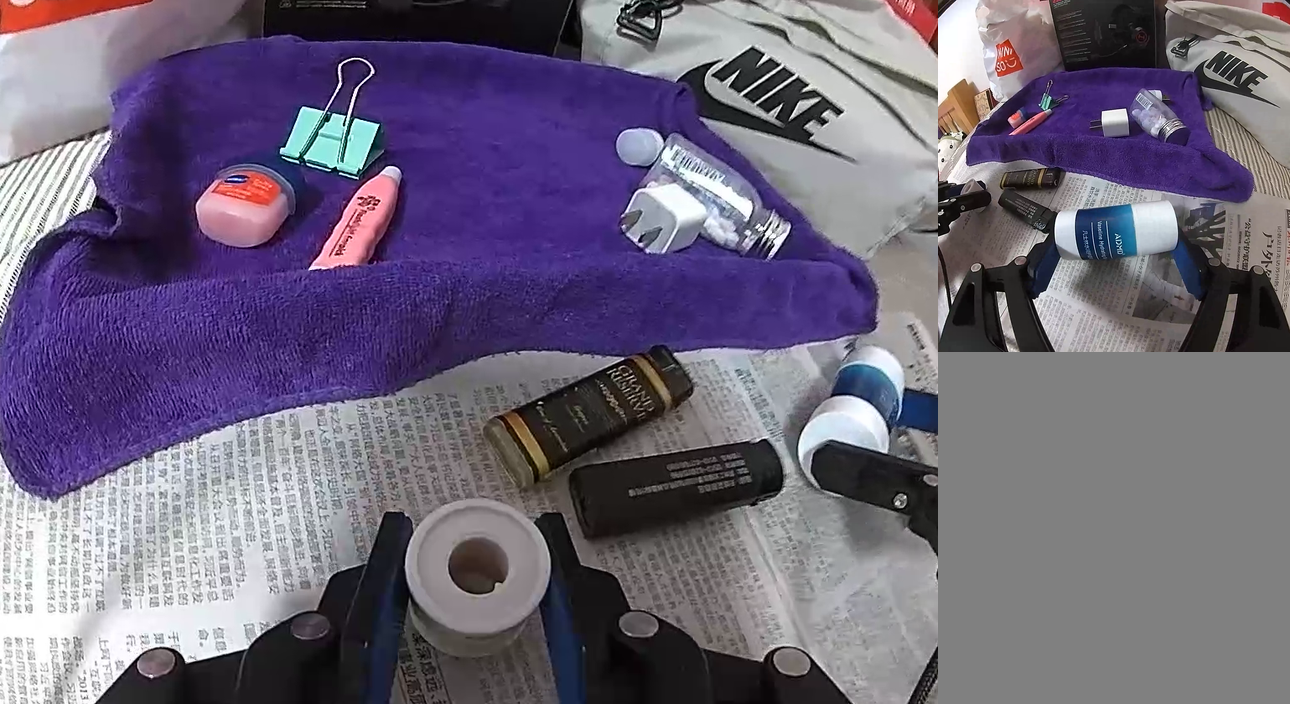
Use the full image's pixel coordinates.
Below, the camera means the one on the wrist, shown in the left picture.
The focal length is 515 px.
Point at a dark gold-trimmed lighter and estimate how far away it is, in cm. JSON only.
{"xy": [589, 414], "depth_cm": 15.2}
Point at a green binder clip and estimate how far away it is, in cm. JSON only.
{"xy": [331, 139], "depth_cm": 20.2}
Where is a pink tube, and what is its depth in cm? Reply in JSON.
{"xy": [359, 220], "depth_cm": 17.3}
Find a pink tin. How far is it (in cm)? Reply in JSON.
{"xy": [244, 204], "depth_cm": 15.9}
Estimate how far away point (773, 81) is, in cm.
26.5
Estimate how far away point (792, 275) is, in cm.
18.8
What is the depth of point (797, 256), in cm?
22.4
